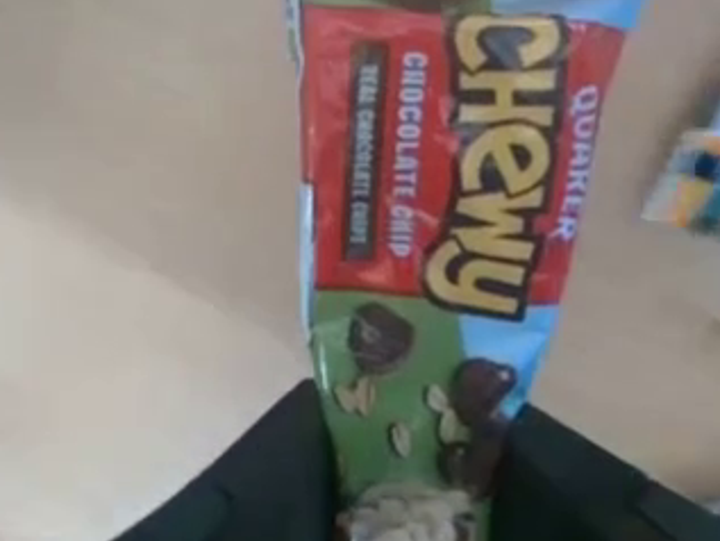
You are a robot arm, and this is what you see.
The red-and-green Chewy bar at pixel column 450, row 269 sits 3in from the camera.
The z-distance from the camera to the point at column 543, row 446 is 3in.
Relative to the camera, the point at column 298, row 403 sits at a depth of 3in.
